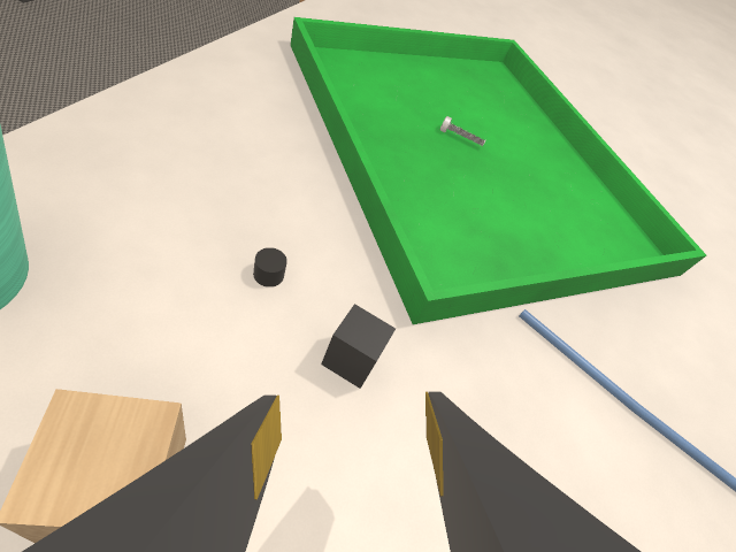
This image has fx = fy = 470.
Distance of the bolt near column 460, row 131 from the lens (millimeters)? The depth is 350 mm.
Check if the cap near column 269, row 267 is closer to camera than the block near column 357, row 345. nope
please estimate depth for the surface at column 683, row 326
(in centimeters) Looks like 29.9 cm.
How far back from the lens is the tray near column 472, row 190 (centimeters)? It's 32.2 cm away.
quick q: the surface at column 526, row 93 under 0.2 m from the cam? nope
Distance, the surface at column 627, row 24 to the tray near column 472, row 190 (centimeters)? Roughly 51.9 cm in a straight line.
